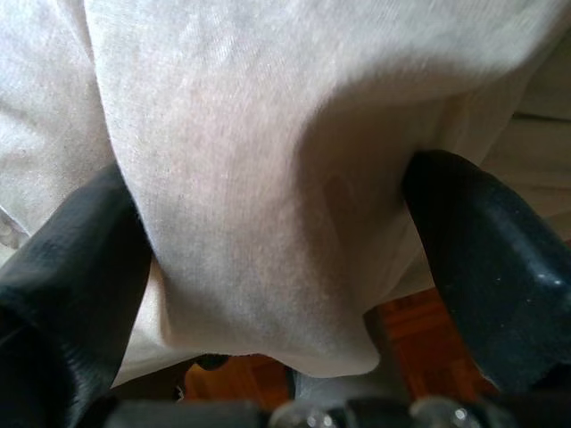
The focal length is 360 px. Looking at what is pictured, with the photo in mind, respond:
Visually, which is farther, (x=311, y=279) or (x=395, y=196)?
(x=395, y=196)

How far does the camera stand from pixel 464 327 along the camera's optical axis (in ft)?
0.235

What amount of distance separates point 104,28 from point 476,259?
0.078 m

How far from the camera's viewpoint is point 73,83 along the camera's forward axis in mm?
78

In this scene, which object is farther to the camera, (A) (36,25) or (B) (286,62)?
(A) (36,25)

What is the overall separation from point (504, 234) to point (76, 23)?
94 millimetres

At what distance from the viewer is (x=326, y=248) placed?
0.201 feet

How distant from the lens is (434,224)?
78mm

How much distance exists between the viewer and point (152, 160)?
0.061 metres

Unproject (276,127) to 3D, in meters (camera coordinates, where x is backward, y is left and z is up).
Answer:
(-0.054, 0.001, 0.012)

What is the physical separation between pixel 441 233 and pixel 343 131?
34 millimetres

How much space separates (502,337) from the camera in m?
0.062

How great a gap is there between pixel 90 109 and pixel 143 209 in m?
0.033

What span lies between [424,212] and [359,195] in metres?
0.016

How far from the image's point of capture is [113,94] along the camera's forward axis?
0.061 meters

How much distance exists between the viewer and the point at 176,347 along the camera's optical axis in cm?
8.6

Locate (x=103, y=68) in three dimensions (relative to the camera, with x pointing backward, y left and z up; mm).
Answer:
(-61, 31, 24)

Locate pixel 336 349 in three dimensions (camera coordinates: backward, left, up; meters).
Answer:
(-0.071, -0.011, -0.028)

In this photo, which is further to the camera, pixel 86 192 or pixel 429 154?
pixel 429 154

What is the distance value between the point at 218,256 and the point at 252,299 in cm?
1.0

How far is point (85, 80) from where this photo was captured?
78 mm
